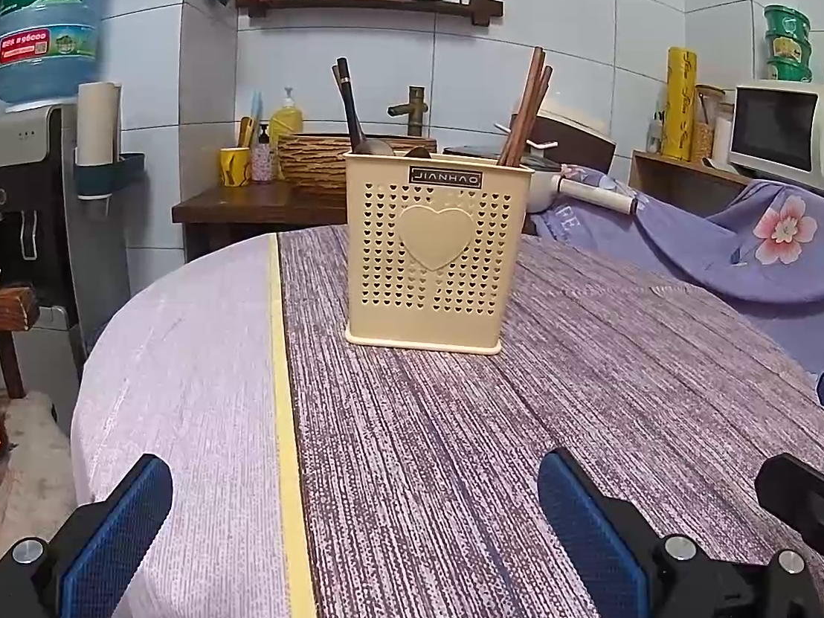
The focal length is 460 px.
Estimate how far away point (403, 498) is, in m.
0.23
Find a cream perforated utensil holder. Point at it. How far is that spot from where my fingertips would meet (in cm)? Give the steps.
Where the fingertips would meet: at (355, 442), depth ≈ 13.1 cm
Cream perforated utensil holder: at (433, 227), depth ≈ 33.2 cm
Ahead = object depth - fingertip depth = 33.2 - 13.1 = 20.1 cm
Right of the fingertips ≈ 5.8 cm
Down from the fingertips ≈ -10.7 cm
Total distance = √(ahead² + right² + down²) = √(20.1² + 5.8² + (-10.7)²) = 23.5 cm
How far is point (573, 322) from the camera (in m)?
0.44
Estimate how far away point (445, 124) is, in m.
1.26
